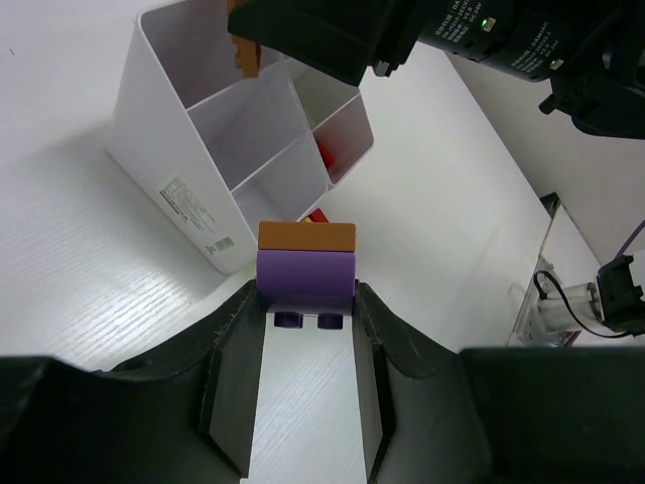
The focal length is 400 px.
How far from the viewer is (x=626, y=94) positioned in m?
0.237

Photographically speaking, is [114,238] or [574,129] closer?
[114,238]

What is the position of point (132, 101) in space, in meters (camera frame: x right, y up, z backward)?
(-0.121, 0.088, -0.245)

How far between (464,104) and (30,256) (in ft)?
2.246

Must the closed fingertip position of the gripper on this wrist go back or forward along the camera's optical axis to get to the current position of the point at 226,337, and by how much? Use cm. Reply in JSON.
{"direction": "back", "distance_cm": 5.7}

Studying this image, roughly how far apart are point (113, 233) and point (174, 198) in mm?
51

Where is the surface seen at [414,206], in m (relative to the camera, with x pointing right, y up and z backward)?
(0.116, 0.047, -0.518)

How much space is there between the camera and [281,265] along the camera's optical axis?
0.127 meters

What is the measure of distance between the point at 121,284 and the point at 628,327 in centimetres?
59.5

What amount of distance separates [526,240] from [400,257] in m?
0.339

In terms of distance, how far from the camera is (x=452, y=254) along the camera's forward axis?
1.745 ft

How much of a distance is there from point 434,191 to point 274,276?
47.1 cm

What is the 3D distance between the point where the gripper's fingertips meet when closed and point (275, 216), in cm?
23.2

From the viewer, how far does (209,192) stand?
26.1 centimetres

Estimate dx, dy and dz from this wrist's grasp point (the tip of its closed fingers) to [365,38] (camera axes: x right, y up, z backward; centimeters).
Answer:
(2.8, 13.2, -6.9)

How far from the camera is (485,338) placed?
51.6 cm

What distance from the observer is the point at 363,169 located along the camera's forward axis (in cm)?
47.9

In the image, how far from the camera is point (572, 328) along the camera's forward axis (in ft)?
1.893

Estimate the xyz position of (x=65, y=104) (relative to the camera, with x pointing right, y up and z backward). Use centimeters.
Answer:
(-19.8, 10.5, -29.7)

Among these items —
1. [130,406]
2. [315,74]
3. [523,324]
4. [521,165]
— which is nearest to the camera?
[130,406]

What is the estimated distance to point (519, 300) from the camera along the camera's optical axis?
0.601 meters

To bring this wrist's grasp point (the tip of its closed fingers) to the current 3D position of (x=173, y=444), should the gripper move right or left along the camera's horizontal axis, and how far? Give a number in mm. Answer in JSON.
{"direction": "left", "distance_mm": 17}

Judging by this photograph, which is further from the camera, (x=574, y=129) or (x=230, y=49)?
(x=574, y=129)

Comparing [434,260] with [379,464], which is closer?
[379,464]

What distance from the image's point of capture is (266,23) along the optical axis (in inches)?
8.48

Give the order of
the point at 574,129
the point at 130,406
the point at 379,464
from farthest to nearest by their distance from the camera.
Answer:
the point at 574,129 → the point at 379,464 → the point at 130,406

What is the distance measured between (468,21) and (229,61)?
0.174m
